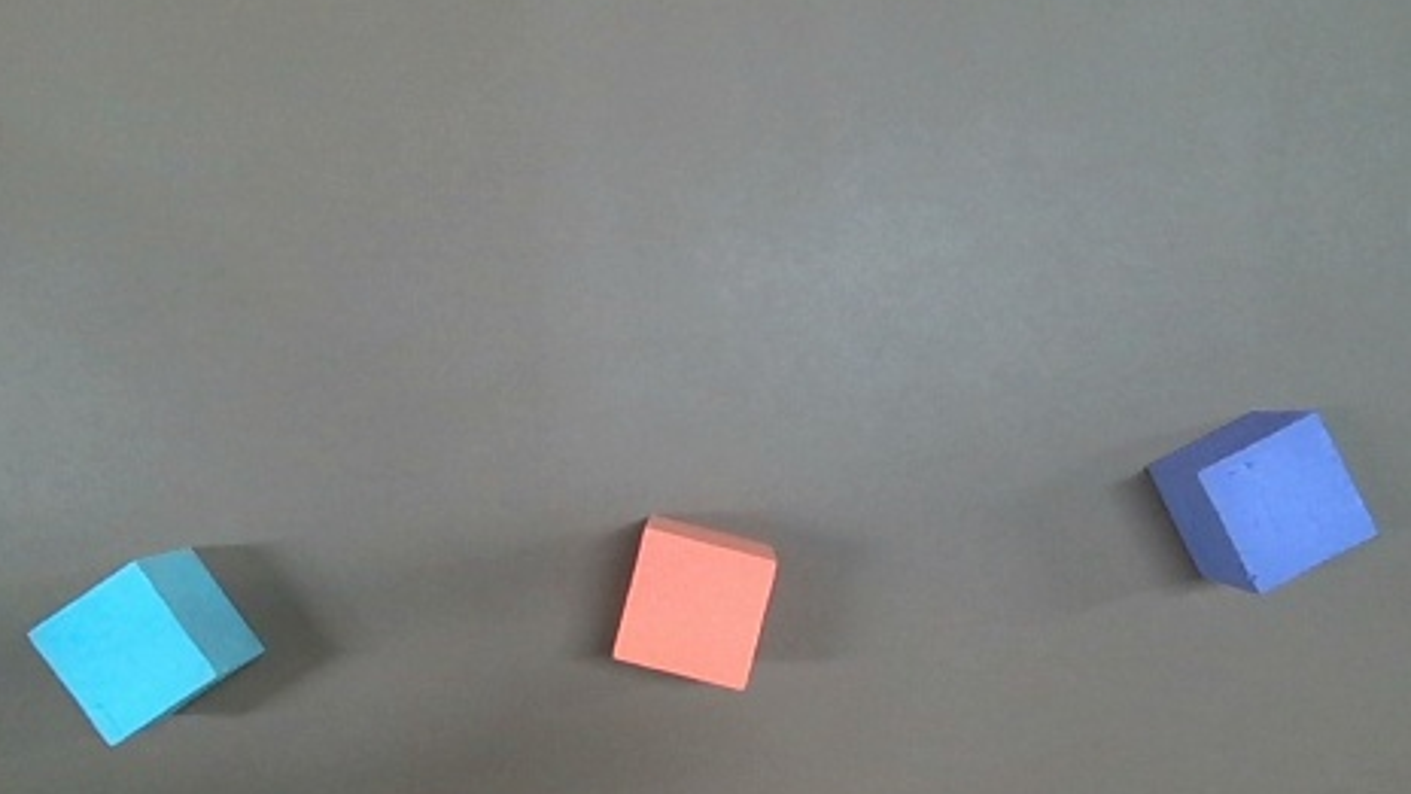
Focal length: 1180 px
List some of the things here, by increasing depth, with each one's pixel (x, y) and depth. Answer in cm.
- light blue cube: [156, 634]; 49.9 cm
- light blue cube: [1263, 500]; 50.4 cm
- orange cube: [694, 609]; 50.4 cm

